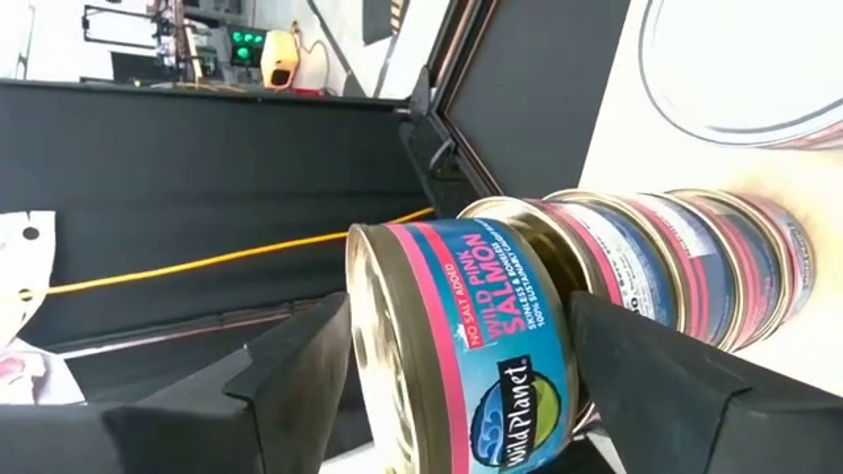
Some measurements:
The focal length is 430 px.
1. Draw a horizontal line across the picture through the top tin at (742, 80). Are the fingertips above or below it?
Below.
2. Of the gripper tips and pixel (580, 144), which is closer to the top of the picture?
Pixel (580, 144).
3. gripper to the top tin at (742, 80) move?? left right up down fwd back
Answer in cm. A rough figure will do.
Right: 10 centimeters / up: 6 centimeters / forward: 6 centimeters.
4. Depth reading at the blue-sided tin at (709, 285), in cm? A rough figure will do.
14 centimeters.
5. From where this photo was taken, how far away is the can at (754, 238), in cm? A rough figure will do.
17 centimeters.
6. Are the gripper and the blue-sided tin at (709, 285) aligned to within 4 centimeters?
No.
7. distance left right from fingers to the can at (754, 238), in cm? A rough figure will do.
Right: 12 centimeters.
